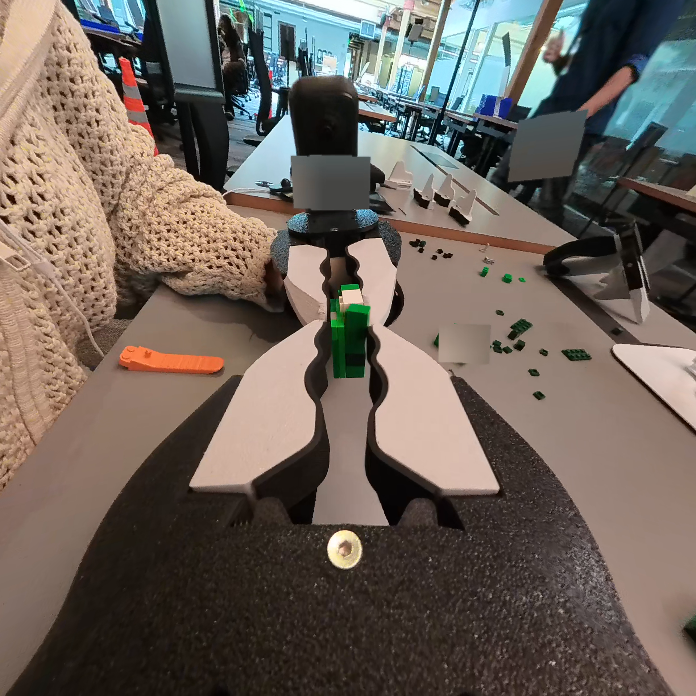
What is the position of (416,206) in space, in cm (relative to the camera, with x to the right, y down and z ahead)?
(14.6, -30.1, 62.2)

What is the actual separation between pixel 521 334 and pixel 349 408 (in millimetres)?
254

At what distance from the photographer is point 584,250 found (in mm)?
472

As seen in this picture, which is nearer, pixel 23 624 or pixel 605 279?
pixel 23 624

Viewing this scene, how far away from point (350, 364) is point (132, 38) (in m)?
3.965

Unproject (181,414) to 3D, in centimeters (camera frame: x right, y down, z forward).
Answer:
(-11.8, 4.8, 20.8)

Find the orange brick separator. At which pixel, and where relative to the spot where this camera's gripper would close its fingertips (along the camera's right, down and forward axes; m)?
(169,364), offset (-0.140, 0.023, 0.087)

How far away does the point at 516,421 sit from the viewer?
259 millimetres

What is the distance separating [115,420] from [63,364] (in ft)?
0.151

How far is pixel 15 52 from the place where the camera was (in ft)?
0.513

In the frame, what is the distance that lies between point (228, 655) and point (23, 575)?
0.178 m

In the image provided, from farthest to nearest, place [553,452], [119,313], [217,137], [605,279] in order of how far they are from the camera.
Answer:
[217,137] → [605,279] → [119,313] → [553,452]

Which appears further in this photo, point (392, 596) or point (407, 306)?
point (407, 306)

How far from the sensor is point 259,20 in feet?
14.522

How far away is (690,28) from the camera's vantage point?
3.258 meters

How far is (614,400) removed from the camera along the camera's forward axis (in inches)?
11.97

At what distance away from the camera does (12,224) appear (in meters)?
0.148

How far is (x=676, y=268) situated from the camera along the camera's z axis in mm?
3139
